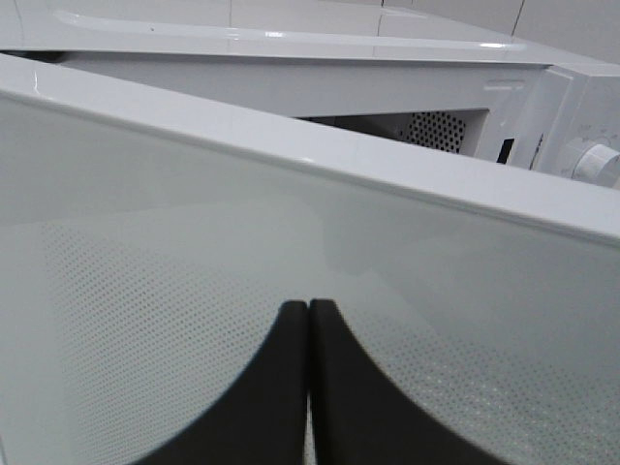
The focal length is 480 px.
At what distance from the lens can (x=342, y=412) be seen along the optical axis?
0.071 meters

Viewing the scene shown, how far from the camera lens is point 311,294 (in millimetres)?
132

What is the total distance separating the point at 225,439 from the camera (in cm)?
6.4

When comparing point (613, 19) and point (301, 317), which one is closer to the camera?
point (301, 317)

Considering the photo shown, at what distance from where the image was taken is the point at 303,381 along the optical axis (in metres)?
0.087

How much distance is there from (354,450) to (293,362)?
0.028 metres

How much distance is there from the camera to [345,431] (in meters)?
0.066

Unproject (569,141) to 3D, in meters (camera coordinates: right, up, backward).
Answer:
(0.210, 0.056, -0.388)

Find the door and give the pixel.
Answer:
(194, 242)

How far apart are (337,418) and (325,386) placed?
0.011 metres

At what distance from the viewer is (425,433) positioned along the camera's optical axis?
0.065 metres

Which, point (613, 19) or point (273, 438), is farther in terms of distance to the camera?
point (613, 19)

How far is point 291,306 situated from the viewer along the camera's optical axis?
112 mm

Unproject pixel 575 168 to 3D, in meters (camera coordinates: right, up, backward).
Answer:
(0.228, 0.037, -0.411)

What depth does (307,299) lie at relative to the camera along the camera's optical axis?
0.132 meters
